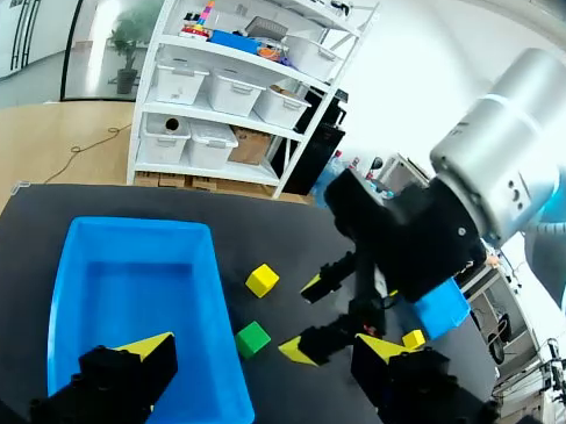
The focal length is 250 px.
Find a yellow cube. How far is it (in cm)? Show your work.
Pixel: (264, 278)
Endpoints: (251, 290), (272, 269)
Apparent span = sqrt((272 - 251)^2 + (290 - 269)^2) = 30 px
Physical span: about 4.2 cm
Depth = focal length * physical span / apparent span = 250 * 4.2 / 30 = 35.0 cm
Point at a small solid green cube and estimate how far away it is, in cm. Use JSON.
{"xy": [250, 338], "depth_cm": 26.8}
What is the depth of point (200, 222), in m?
0.396
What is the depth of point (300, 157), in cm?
179.2
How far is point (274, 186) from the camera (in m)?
1.970
